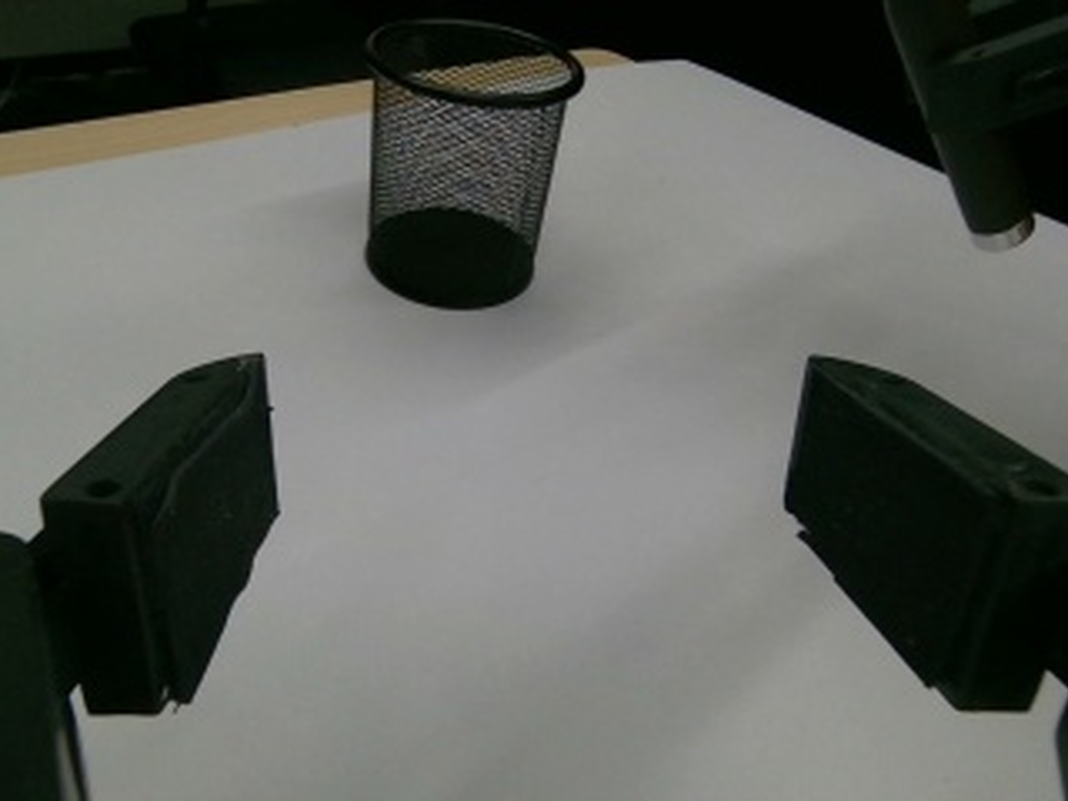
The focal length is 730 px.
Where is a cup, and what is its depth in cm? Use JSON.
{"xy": [475, 251], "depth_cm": 31.4}
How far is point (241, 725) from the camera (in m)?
0.19
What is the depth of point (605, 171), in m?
0.46
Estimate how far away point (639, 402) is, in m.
0.30
